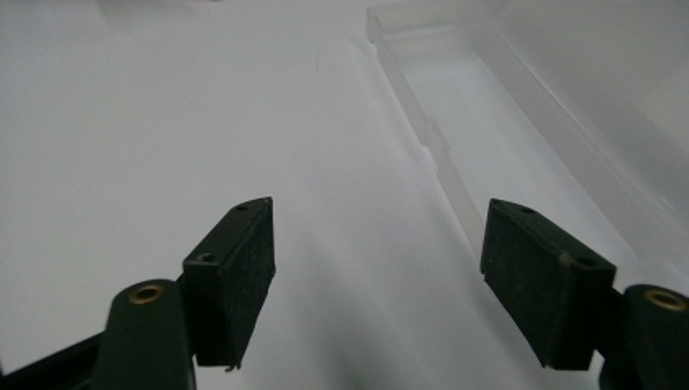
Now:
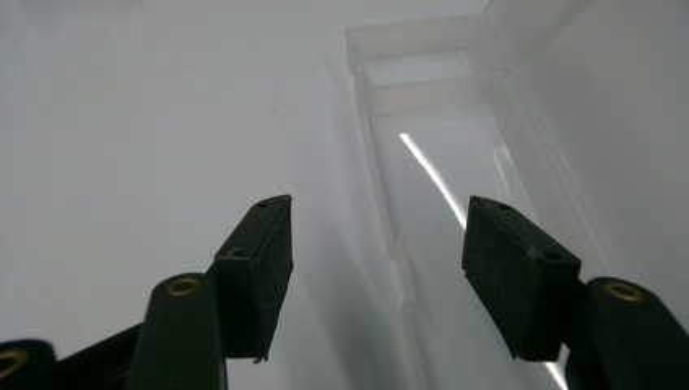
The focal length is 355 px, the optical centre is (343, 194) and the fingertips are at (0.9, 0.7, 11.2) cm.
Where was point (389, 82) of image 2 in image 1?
[402, 36]
